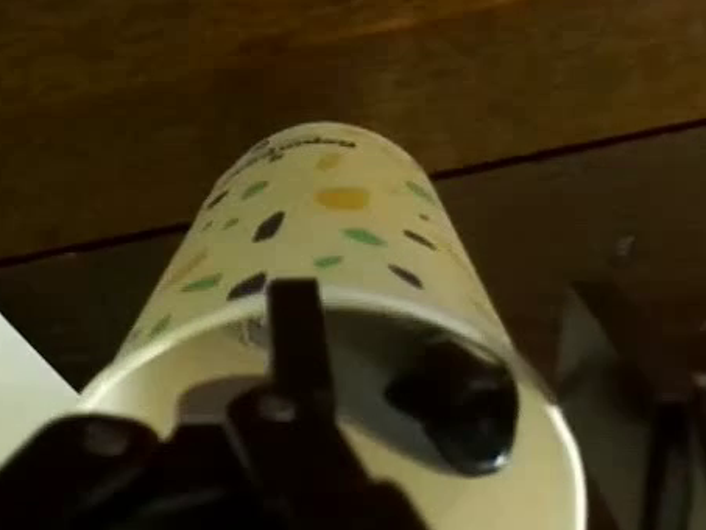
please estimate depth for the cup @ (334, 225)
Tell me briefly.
Depth: 20.2cm.

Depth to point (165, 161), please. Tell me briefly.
Roughly 28.3cm from the viewpoint.

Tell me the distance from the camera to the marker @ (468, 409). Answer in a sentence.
I'd say 17.7cm.

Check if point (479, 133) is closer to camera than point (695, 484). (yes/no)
no

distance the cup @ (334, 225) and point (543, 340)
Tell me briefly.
Around 12.5cm, point to point.

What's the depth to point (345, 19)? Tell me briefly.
Somewhere near 26.5cm.

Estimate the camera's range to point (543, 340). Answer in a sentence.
The depth is 31.2cm.

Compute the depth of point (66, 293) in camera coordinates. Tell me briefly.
30.3cm, roughly.

